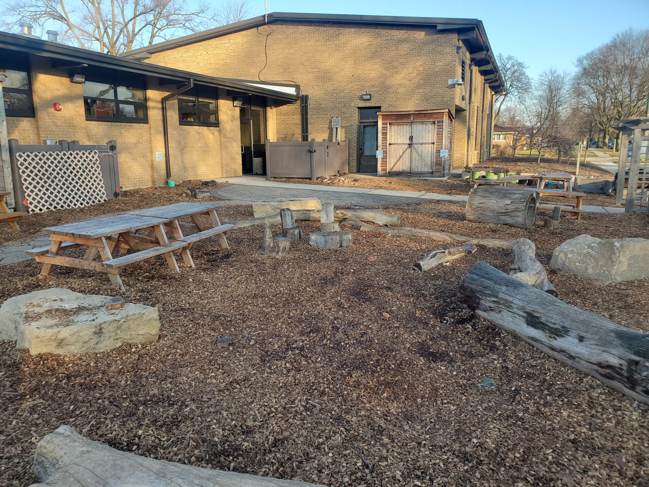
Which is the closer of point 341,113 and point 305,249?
point 305,249

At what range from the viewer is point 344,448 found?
2502 mm

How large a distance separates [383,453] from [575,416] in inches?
49.9

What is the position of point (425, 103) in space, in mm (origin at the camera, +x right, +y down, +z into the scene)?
(4314, -5945, 19359)

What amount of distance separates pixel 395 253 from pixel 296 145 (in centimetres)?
1106

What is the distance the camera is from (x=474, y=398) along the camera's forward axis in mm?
3018

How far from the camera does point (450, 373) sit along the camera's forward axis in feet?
10.9

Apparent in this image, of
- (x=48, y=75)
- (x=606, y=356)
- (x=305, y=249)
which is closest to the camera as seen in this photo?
(x=606, y=356)

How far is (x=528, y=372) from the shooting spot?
10.9 feet

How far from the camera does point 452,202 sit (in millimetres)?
11867

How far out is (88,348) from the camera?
329 cm

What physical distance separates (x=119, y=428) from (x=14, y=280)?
3.17m

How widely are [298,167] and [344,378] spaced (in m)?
14.1

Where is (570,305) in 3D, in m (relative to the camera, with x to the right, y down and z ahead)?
(2.06, 0.52, 3.81)

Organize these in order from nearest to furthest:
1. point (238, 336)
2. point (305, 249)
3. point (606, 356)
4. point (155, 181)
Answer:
point (606, 356) < point (238, 336) < point (305, 249) < point (155, 181)

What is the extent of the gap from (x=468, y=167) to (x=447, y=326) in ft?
58.0

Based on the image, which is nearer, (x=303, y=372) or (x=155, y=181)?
(x=303, y=372)

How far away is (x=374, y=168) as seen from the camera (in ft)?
68.5

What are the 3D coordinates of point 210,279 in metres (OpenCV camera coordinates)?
(-1.29, 0.41, 5.13)

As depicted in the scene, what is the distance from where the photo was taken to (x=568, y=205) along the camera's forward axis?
1002cm

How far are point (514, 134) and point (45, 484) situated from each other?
1255 inches

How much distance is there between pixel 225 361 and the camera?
11.2ft

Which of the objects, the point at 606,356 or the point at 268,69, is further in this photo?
the point at 268,69
